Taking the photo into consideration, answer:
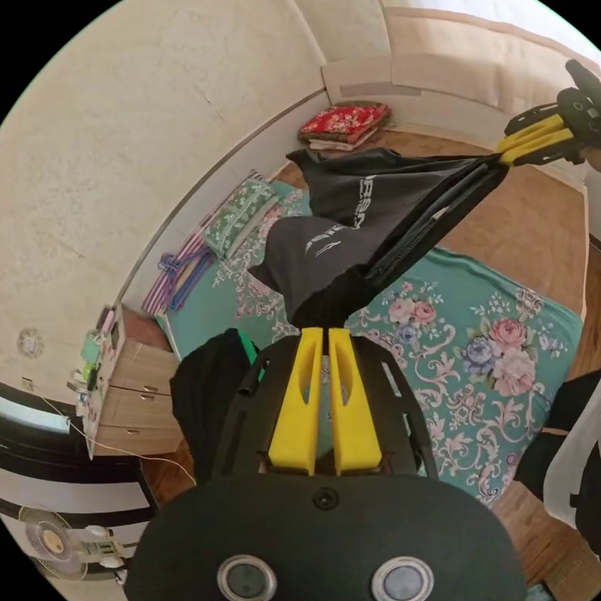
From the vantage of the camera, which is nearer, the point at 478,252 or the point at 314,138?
the point at 478,252

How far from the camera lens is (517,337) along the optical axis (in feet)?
1.226

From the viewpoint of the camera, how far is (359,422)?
0.065m

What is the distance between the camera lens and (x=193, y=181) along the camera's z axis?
1162 millimetres

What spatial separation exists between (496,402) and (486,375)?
7.6 cm

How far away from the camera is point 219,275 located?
1099 mm

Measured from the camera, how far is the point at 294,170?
127.9cm

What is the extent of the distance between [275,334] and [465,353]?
602mm

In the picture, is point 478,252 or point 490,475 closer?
point 490,475

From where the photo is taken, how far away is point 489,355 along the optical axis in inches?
15.85

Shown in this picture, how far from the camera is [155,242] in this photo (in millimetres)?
1168

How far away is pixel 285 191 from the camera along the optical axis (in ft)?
3.876

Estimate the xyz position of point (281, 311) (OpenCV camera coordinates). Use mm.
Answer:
(-69, 39, 791)

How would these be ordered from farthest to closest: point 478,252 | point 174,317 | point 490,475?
1. point 174,317
2. point 478,252
3. point 490,475

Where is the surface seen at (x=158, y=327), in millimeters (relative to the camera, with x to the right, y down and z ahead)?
(-911, 143, 1235)

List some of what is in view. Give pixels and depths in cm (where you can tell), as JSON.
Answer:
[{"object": "rug", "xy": [482, 356], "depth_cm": 41.2}, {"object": "shirt", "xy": [358, 217]}]

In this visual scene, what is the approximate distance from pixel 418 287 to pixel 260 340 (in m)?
0.565

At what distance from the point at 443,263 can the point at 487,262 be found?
15.2 cm
